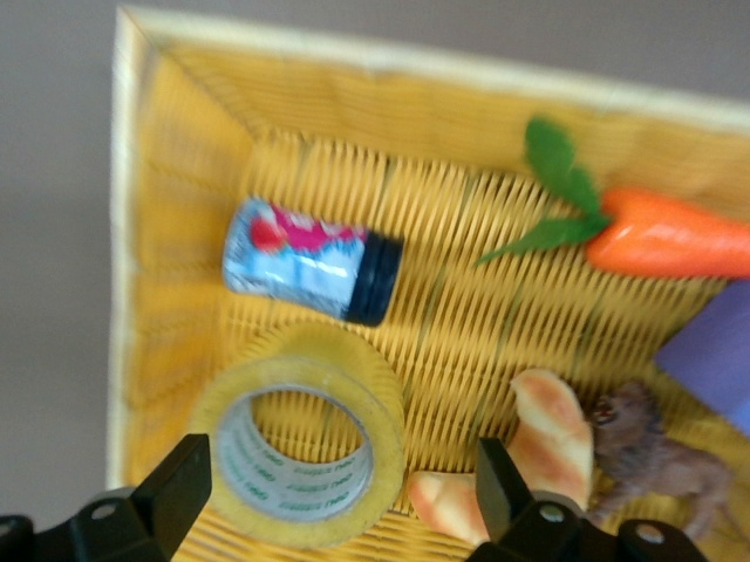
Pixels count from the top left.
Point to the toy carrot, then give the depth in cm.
<668, 234>, 20.7 centimetres

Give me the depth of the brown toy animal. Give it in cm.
23.7 centimetres

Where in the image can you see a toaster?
Not visible

